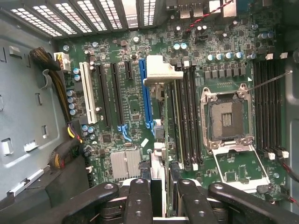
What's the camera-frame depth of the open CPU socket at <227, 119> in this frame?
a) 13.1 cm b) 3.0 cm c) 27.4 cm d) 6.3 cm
c

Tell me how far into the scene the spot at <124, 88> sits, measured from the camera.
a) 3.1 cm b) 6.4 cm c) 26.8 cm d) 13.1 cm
c

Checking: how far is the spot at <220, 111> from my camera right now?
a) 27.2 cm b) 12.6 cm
a

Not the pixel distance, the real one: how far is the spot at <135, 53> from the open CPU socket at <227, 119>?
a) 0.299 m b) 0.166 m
b

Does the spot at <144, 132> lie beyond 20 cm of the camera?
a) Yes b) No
a

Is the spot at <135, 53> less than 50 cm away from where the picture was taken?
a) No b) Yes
b

